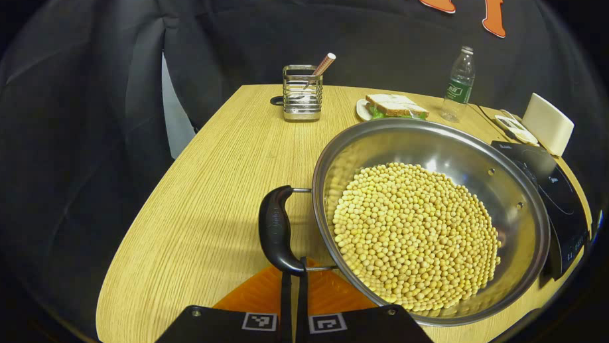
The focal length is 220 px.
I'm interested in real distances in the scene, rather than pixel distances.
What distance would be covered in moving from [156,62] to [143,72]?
62 mm

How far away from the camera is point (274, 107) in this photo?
425 mm

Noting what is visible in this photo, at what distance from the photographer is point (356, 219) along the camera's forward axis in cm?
21.2

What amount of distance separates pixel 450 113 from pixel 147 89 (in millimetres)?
861

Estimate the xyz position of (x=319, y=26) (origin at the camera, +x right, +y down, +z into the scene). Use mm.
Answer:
(54, -498, 505)

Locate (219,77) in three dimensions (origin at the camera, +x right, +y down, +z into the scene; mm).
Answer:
(-313, -392, 665)

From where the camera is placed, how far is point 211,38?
0.550 meters

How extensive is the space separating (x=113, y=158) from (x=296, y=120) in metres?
0.519

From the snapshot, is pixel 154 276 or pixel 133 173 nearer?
pixel 154 276

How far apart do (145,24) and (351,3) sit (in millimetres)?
657

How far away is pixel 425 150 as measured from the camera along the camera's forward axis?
27.0 centimetres

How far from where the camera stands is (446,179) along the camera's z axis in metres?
0.255

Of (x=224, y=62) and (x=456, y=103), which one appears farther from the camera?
(x=224, y=62)

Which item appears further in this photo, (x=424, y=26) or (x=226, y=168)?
(x=424, y=26)

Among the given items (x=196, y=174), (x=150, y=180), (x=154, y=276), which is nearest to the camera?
(x=154, y=276)

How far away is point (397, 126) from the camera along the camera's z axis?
25.8 cm

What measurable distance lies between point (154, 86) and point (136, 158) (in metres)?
0.262

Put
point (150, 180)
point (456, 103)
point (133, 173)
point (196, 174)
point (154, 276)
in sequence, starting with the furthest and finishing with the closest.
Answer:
point (150, 180)
point (133, 173)
point (456, 103)
point (196, 174)
point (154, 276)

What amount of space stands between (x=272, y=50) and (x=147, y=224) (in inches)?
25.78

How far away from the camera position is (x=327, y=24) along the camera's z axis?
0.496 metres

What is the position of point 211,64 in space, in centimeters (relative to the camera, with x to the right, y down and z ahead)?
(-33.3, -43.6, 61.7)

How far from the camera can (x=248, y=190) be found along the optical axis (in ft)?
0.799

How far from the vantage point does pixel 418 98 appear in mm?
543
